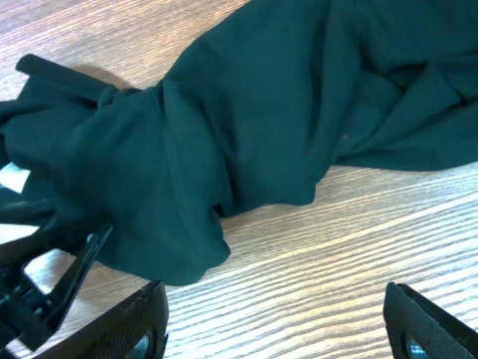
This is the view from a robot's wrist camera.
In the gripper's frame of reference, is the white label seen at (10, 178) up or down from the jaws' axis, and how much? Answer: Down by 0.030 metres.
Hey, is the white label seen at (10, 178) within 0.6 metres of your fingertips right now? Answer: Yes.
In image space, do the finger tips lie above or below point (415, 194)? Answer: Below.
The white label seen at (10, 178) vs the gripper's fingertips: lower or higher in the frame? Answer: Higher.
